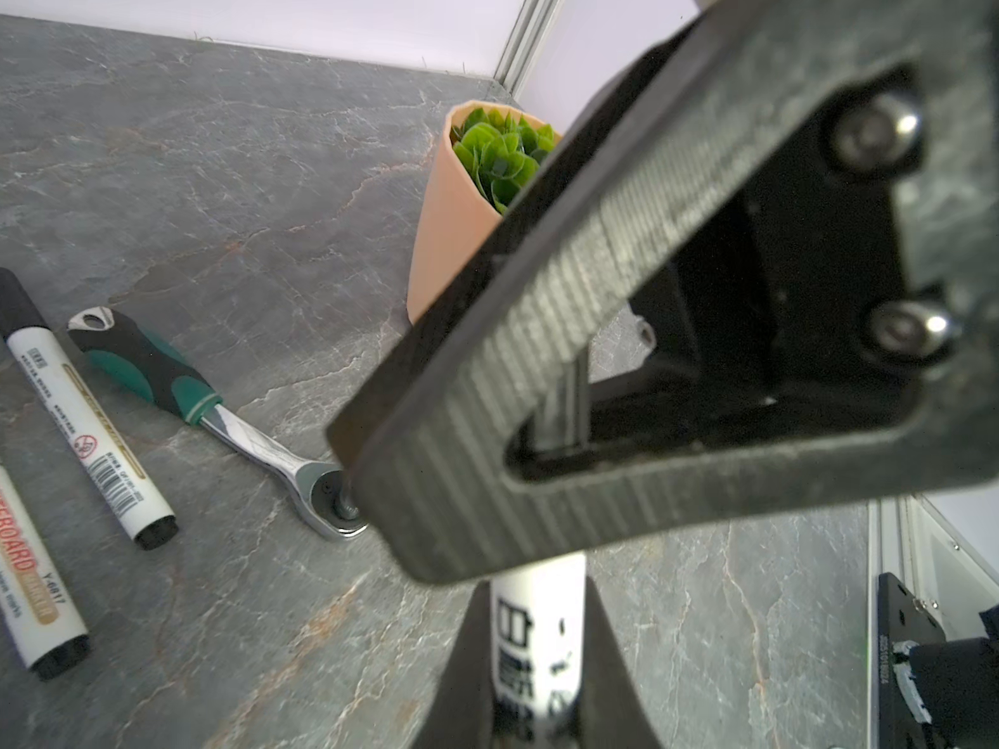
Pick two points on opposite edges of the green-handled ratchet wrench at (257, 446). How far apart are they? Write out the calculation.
Actual size ≈ 15.5 cm
Edge pixels: (80, 312), (365, 527)
Size in the image = √((365 − 80)² + (527 − 312)²) = 357 px
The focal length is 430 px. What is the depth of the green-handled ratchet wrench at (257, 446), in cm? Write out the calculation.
Distance = focal length × actual size ÷ size in the image = 430 × 15.5 ÷ 357 = 18.7 cm
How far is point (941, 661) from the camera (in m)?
0.317
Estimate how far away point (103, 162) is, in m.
0.251
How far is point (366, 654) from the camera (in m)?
0.186
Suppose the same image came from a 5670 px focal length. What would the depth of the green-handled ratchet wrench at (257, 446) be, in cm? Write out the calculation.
Distance = focal length × actual size ÷ size in the image = 5670 × 15.5 ÷ 357 = 246.2 cm
